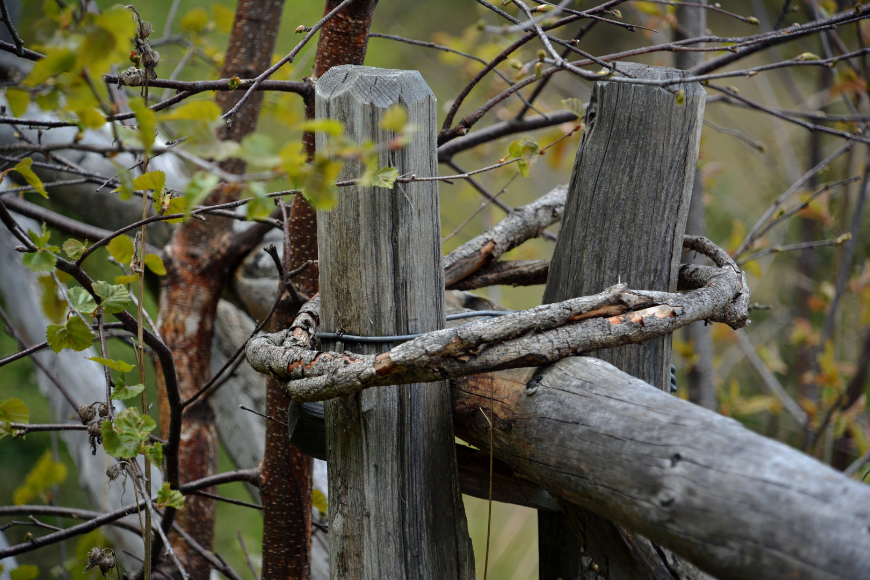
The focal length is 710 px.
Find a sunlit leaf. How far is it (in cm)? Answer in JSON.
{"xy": [144, 123], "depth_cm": 46.4}
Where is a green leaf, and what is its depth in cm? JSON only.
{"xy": [194, 112], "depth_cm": 47.0}
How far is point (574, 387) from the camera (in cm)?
63.3
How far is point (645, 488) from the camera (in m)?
0.548
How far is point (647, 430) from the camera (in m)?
0.562
